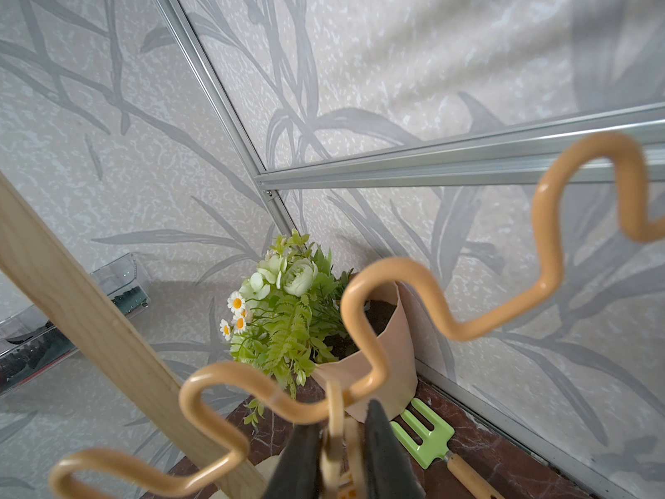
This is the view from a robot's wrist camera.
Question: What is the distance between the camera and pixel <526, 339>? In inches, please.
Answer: about 12.6 in

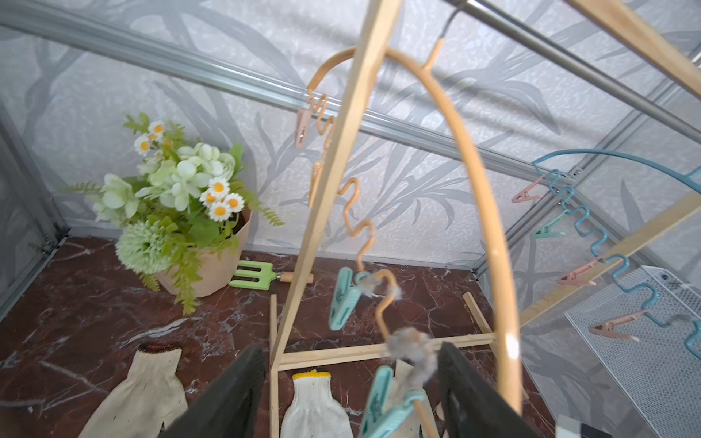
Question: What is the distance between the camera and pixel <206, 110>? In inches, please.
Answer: about 17.2 in

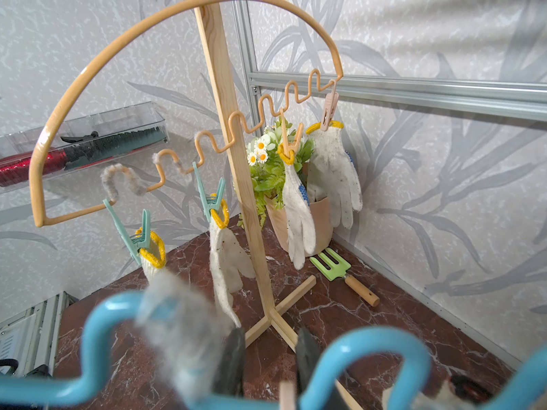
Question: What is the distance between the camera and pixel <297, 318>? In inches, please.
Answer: about 19.8 in

